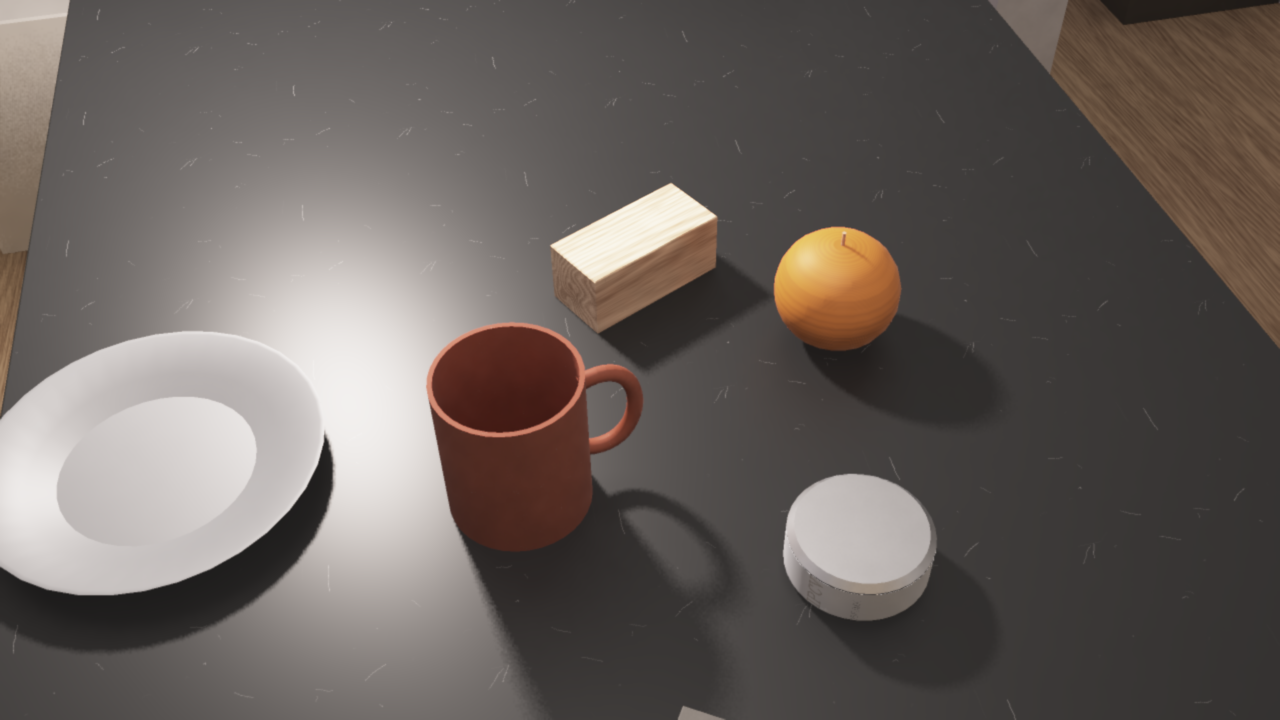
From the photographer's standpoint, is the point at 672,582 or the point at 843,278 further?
the point at 843,278

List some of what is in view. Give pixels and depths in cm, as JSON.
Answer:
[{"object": "block", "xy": [634, 257], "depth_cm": 87.1}, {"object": "can", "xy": [859, 547], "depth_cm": 71.3}]

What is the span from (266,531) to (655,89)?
54.1 cm

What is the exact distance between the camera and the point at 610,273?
2.821 ft

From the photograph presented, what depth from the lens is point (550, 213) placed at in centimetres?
98.3

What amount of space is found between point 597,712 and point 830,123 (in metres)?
0.571

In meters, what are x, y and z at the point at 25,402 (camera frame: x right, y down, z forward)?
(-0.398, 0.027, 0.823)

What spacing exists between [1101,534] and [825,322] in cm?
21.2

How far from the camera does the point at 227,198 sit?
1002mm

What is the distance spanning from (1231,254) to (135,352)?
207.8 centimetres

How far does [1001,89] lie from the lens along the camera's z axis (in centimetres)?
109.4

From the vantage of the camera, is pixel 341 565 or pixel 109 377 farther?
pixel 109 377

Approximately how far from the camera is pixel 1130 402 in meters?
0.835

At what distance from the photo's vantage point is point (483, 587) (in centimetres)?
74.0

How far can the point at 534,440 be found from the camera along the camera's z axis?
693 millimetres

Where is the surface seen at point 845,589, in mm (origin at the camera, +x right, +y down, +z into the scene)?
(113, 126, 698)

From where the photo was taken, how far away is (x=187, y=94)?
1.107 m

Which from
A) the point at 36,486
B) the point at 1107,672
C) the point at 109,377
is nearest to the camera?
the point at 1107,672
